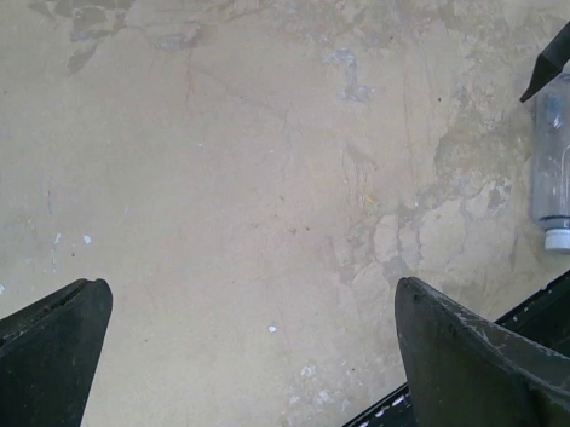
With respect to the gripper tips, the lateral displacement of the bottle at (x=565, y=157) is 275 mm to the right.
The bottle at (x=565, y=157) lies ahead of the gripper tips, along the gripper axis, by 268 mm.
